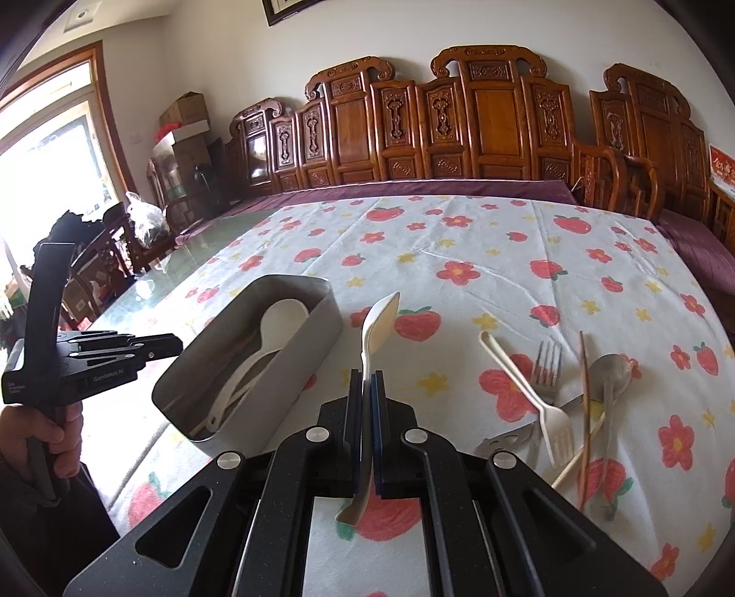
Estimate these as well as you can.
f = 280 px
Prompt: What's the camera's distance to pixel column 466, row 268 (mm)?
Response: 355

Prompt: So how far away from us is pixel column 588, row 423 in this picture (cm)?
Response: 15.4

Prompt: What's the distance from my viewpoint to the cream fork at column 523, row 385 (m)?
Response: 0.202

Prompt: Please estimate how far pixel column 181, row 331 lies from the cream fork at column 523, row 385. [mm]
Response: 468

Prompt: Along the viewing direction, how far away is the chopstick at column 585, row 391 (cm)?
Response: 17.7

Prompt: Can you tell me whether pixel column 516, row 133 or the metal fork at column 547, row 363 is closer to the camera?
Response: metal fork at column 547, row 363

